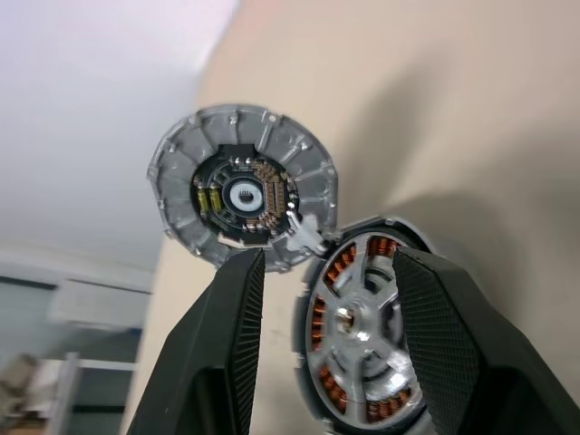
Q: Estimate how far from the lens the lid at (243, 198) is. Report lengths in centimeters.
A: Depth: 15.7 cm.
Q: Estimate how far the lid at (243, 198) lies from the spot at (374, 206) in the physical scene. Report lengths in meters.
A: Approximately 0.070 m.
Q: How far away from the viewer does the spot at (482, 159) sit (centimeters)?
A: 13.8 cm or so.
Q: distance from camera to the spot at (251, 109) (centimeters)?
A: Around 13.7 cm.
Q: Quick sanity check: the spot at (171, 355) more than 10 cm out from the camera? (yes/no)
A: No.
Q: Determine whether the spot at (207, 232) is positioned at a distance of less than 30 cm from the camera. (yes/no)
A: Yes.
